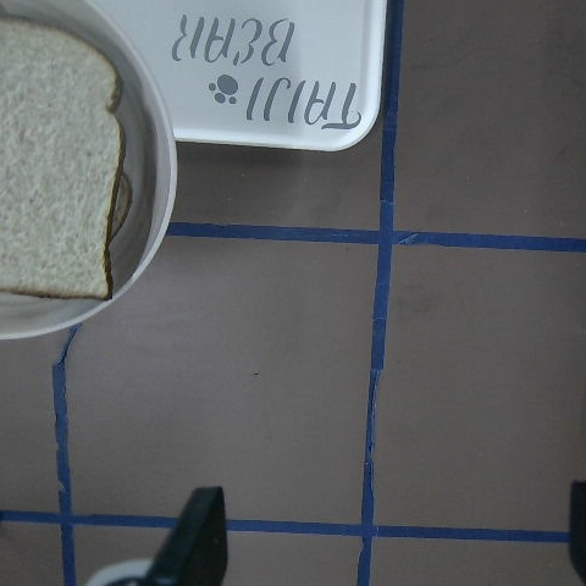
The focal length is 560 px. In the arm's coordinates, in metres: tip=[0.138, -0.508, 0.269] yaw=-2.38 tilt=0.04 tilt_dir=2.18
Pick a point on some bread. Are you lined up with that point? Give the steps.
Bread: at (40, 141)
Going straight down, the gripper lands at: (370, 324)
Offset right in the image ≈ -0.155 m
Offset up in the image ≈ 0.117 m
Image right, in the arm's axes = (cos(yaw), sin(yaw)) = (cos(-2.38), sin(-2.38)) = (-0.724, -0.690)
Image up, in the arm's axes = (-sin(yaw), cos(yaw)) = (0.690, -0.724)
Move = offset right × image right + offset up × image up = -0.155 × (-0.724, -0.690) + 0.117 × (0.690, -0.724) = (0.193, 0.022) m
Goal = tip + move = (0.138, -0.508) + (0.193, 0.022) = (0.331, -0.486) m
Distance to move = √(0.193² + 0.022²) = 0.194 m
Lined up (within 0.02 m)? 0.194 ≥ 0.02, so no
